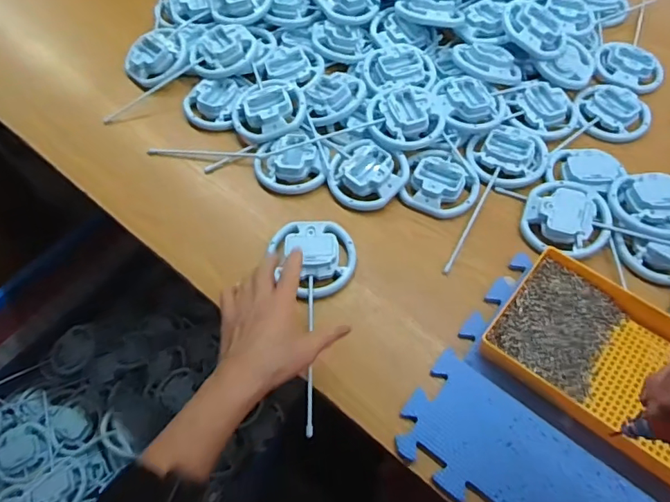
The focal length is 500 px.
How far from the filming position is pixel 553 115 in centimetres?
70.9

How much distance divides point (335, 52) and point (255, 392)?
548 millimetres

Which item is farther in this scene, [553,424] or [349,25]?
[349,25]

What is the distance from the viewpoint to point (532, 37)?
0.731m

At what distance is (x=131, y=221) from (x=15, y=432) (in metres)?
0.626

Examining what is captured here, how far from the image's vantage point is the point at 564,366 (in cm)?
51.5

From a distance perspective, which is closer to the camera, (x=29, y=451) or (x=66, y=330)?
(x=29, y=451)

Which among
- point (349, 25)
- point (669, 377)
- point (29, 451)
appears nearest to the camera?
point (669, 377)

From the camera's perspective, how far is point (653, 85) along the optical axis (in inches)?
31.00

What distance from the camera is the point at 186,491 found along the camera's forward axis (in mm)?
405

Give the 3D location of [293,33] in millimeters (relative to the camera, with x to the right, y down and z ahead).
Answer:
(-66, -351, 813)

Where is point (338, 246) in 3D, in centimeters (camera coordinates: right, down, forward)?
(0.4, -0.5, 60.1)

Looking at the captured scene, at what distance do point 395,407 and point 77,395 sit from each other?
81.4 cm

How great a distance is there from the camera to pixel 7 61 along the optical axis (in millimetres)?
859

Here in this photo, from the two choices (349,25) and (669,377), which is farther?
(349,25)

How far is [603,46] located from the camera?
800 millimetres

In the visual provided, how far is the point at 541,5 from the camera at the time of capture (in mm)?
763

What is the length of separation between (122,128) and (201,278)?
0.298m

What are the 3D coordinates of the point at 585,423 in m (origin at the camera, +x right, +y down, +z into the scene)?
(0.242, 0.167, 0.489)

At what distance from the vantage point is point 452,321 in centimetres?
56.6

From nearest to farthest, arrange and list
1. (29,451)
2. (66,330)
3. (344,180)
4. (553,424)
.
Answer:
(553,424) → (344,180) → (29,451) → (66,330)

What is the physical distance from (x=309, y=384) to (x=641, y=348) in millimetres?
356

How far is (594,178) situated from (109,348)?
987 millimetres
